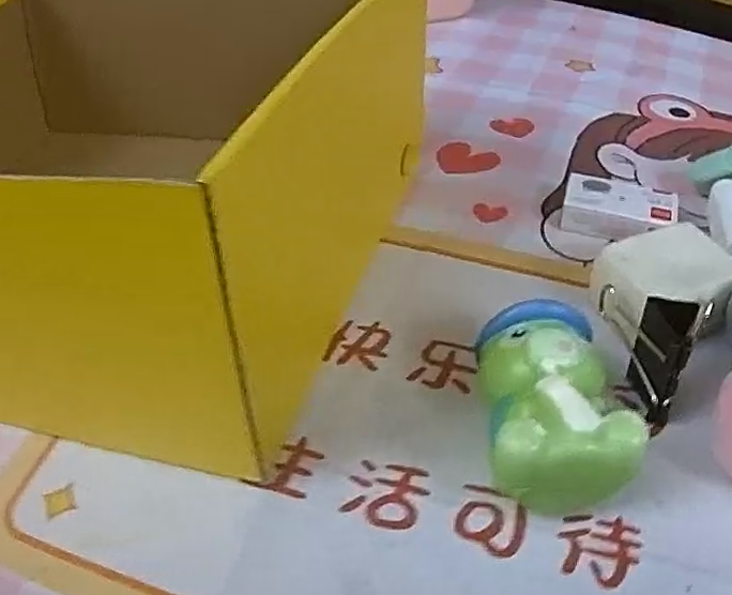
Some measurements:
<question>What's the distance from my viewpoint to pixel (x=274, y=539)? [millimeters]</question>
<answer>248mm</answer>
<question>Checking: how far is pixel (x=397, y=375) from my camera right now? [millimeters]</question>
<answer>301mm</answer>
<question>I'm wondering how far pixel (x=397, y=375) is from pixel (x=508, y=197). [millimeters]</question>
<answer>134mm</answer>
<question>What is the direct line distance between pixel (x=179, y=374) and pixel (x=711, y=230)? [millimeters]</question>
<answer>270mm</answer>
<question>Work out how far pixel (x=179, y=374) is from the camera's viewpoint. [millimeters]</question>
<answer>236mm</answer>
<question>Identify the one closer to the camera: pixel (x=508, y=197) or pixel (x=153, y=322).</question>
<answer>pixel (x=153, y=322)</answer>
